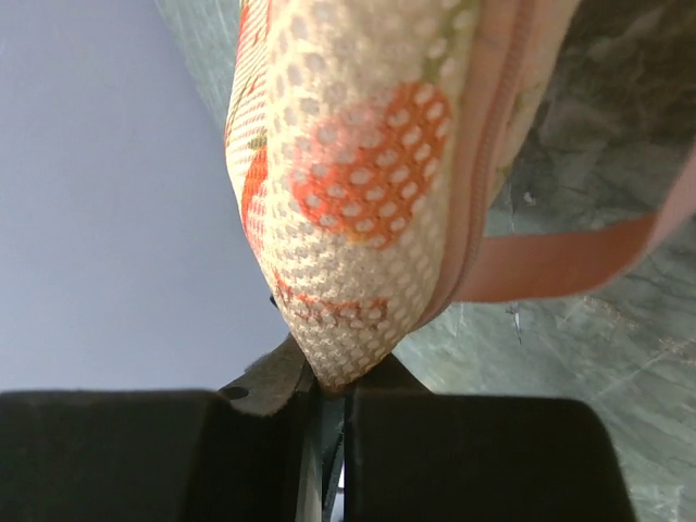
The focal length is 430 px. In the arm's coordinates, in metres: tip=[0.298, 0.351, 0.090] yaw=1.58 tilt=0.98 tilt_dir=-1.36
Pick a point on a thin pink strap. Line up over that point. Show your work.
Thin pink strap: at (535, 265)
Where the gripper would land: (498, 214)
Gap right in the picture ≈ 0.025 m
Gap up in the picture ≈ 0.004 m
Picture right, in the arm's axes = (cos(yaw), sin(yaw)) = (cos(1.58), sin(1.58)) = (-0.009, 1.000)
Picture up, in the arm's axes = (-sin(yaw), cos(yaw)) = (-1.000, -0.009)
Move = gap right × picture right + gap up × picture up = 0.025 × (-0.009, 1.000) + 0.004 × (-1.000, -0.009) = (-0.004, 0.025) m
New position = tip + move = (0.298, 0.351) + (-0.004, 0.025) = (0.294, 0.376) m
Length of the move = √((-0.004)² + 0.025²) = 0.025 m
Lined up before moving (within 0.02 m)? 0.025 ≥ 0.02, so no
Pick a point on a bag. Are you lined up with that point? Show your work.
Bag: at (381, 116)
Where the gripper would land: (498, 214)
Gap right in the picture ≈ 0.011 m, after correcting for the viewing angle (in raw pixels, the point is left of the landing spot)
Gap up in the picture ≈ 0.092 m
Picture right, in the arm's axes = (cos(yaw), sin(yaw)) = (cos(1.58), sin(1.58)) = (-0.009, 1.000)
Picture up, in the arm's axes = (-sin(yaw), cos(yaw)) = (-1.000, -0.009)
Move = gap right × picture right + gap up × picture up = 0.011 × (-0.009, 1.000) + 0.092 × (-1.000, -0.009) = (-0.092, 0.010) m
New position = tip + move = (0.298, 0.351) + (-0.092, 0.010) = (0.206, 0.361) m
Length of the move = √((-0.092)² + 0.010²) = 0.093 m
Lined up (within 0.02 m)? 0.093 ≥ 0.02, so no
